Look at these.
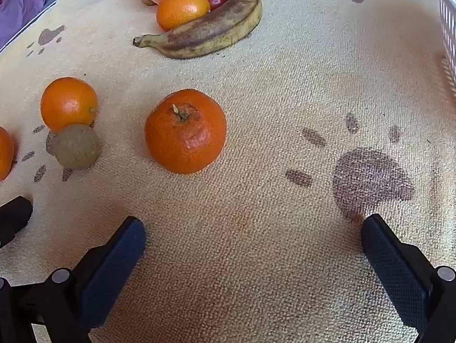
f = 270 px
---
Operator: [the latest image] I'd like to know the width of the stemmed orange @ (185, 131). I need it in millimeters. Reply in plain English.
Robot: Probably around 36 mm.
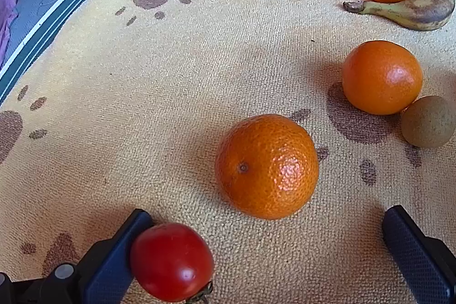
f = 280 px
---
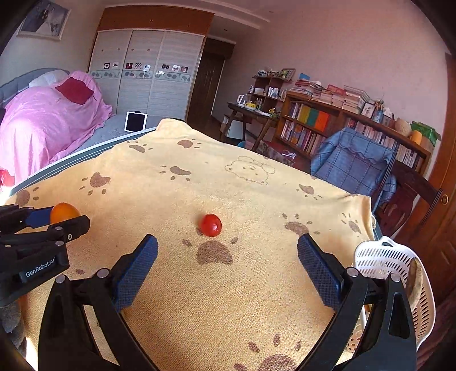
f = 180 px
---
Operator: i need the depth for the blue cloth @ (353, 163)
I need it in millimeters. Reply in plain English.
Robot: About 920 mm.
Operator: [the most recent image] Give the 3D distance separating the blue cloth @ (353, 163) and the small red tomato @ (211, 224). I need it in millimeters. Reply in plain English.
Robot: Somewhere around 1123 mm.
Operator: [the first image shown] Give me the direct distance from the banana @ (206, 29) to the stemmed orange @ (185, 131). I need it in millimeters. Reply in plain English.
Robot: Around 94 mm, point to point.
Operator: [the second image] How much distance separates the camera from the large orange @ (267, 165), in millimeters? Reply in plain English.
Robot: About 93 mm.
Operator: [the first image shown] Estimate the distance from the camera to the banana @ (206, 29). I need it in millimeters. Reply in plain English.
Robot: 170 mm.
